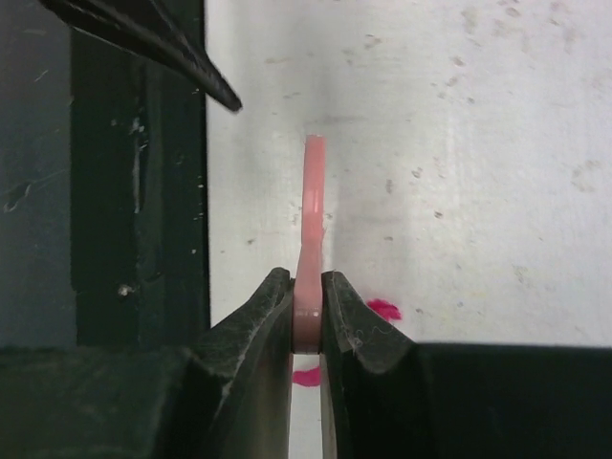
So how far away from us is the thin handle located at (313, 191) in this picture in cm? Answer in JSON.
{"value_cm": 19.1}
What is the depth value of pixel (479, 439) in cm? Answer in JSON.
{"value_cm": 2.8}
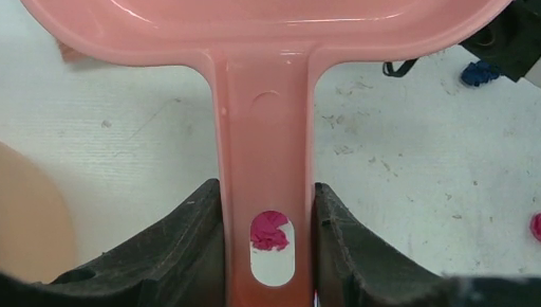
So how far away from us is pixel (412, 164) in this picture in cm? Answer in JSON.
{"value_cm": 49.5}
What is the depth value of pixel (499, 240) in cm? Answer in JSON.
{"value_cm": 50.1}
